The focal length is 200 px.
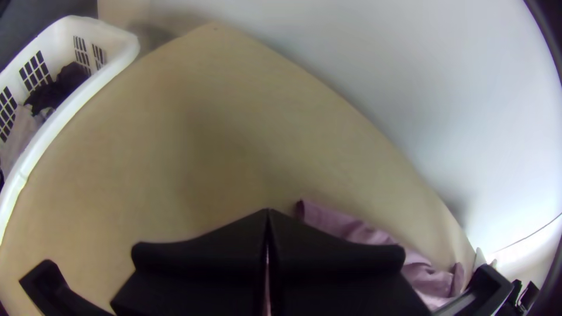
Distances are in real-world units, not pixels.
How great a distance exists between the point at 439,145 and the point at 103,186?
63.5cm

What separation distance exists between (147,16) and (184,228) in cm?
73.0

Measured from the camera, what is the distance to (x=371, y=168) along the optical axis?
0.27 meters

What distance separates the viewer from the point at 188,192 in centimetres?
16.5

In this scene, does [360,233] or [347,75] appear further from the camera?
[347,75]

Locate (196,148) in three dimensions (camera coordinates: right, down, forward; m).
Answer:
(-0.067, -0.013, 0.185)

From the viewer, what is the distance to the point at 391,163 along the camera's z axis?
296 millimetres

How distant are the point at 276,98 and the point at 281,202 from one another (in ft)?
0.44

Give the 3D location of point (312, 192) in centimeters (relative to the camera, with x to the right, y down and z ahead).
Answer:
(4.9, 3.3, 21.2)

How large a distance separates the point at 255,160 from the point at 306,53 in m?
0.32

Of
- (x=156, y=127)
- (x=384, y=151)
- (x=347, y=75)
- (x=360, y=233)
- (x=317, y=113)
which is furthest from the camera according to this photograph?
(x=347, y=75)

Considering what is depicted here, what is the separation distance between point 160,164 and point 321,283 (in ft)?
0.56

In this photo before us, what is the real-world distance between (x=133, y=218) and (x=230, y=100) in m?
0.16

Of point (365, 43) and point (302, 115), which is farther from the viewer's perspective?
point (365, 43)

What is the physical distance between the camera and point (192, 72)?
0.22 metres

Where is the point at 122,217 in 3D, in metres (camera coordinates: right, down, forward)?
(-0.121, 0.046, 0.133)

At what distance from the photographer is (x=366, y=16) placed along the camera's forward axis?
0.27 metres

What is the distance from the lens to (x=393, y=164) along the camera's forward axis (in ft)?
0.97

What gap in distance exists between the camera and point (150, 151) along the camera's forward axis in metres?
0.17

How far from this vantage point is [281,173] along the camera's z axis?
8.18 inches

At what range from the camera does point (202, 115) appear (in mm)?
202

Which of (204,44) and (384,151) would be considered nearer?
(204,44)

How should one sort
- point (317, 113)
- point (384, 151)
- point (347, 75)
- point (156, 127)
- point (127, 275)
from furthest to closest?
1. point (347, 75)
2. point (384, 151)
3. point (317, 113)
4. point (156, 127)
5. point (127, 275)
